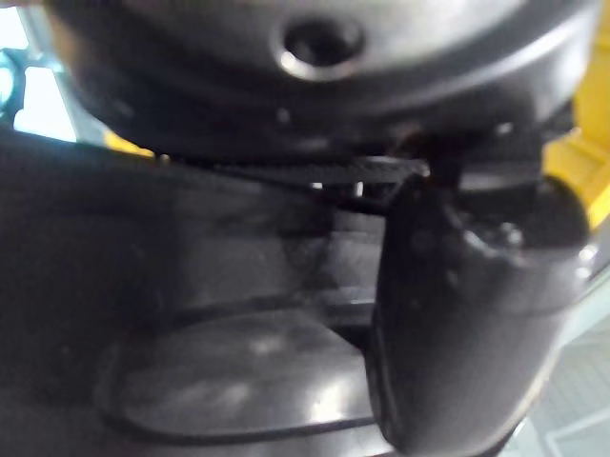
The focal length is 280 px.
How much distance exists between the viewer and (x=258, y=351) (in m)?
0.10

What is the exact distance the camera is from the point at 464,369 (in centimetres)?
6.2

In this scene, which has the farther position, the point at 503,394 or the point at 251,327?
the point at 251,327

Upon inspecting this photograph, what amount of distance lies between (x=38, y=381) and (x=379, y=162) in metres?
0.10

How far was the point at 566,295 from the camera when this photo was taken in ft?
0.15

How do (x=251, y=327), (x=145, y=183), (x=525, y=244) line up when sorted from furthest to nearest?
(x=251, y=327)
(x=145, y=183)
(x=525, y=244)

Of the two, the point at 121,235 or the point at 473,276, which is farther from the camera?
the point at 121,235

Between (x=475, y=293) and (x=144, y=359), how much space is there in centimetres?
8.9

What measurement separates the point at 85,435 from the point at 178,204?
69 millimetres

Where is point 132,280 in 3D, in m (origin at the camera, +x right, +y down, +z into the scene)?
(-0.051, 0.010, 0.078)

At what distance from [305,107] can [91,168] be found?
5.0 centimetres

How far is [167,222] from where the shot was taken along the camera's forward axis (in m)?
0.08

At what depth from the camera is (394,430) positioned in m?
0.08

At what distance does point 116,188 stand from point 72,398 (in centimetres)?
5.8

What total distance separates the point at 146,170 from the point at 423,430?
0.301 feet

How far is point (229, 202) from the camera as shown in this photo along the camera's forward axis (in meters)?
0.08

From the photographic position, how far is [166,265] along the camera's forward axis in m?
0.08

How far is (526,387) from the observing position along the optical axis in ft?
0.20

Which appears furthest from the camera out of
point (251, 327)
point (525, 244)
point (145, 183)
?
point (251, 327)

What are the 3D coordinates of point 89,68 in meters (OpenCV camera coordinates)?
(-0.039, -0.030, 0.047)

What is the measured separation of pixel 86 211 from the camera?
6.7 centimetres

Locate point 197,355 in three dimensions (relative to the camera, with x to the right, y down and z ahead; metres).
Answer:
(-0.037, 0.035, 0.090)

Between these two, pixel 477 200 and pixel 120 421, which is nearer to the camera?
pixel 477 200
